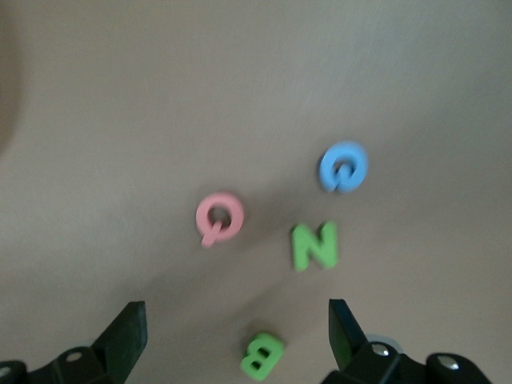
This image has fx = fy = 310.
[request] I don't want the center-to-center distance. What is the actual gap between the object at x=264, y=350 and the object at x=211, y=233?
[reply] 7.4 centimeters.
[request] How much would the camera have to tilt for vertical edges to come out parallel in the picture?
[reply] 84 degrees.
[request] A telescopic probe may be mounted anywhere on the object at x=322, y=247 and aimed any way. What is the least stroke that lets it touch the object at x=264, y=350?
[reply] 5.3 centimeters.
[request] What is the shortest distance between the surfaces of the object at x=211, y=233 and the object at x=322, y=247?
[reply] 3.5 centimeters.
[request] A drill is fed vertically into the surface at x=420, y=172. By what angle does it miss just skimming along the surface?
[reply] 90 degrees.
